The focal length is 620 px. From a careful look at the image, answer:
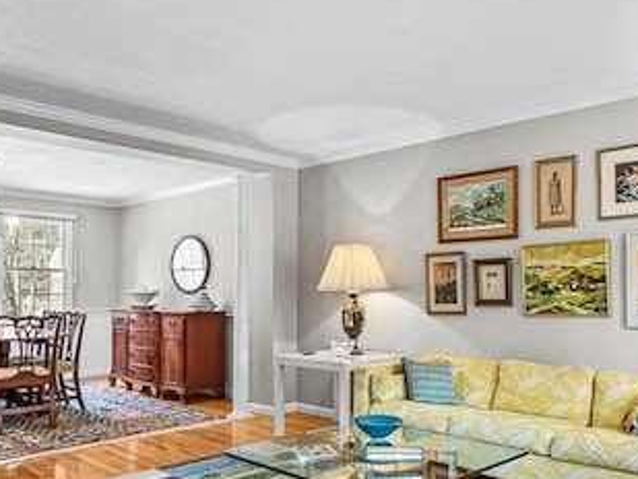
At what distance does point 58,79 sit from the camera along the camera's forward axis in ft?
12.8

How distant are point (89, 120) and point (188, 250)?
3197 mm

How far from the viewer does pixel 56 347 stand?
5.42 metres

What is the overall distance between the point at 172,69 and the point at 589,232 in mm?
2792

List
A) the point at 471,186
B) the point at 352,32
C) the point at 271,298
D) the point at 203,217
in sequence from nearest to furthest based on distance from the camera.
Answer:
the point at 352,32
the point at 471,186
the point at 271,298
the point at 203,217

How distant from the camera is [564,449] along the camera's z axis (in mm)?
3199

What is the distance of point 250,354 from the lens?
588 centimetres

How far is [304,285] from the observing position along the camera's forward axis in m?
5.99

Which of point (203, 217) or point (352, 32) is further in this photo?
point (203, 217)

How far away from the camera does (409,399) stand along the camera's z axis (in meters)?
4.18

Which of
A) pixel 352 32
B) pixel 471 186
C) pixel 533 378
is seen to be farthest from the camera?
pixel 471 186

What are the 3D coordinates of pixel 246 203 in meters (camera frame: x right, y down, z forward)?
(-0.67, -0.31, 5.88)

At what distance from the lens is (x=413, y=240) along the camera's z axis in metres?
5.08

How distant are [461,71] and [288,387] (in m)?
3.42

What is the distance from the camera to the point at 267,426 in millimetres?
5236

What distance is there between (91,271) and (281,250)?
12.6 ft

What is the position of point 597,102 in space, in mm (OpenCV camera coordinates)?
(1800, -868, 4095)

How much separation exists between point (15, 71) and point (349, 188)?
2779 millimetres

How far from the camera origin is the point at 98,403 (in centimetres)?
636

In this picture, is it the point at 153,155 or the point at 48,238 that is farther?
the point at 48,238

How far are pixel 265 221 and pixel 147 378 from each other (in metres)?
2.44

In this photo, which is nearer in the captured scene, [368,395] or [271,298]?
[368,395]

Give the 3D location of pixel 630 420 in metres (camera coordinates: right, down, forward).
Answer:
(1.68, 0.97, 3.21)
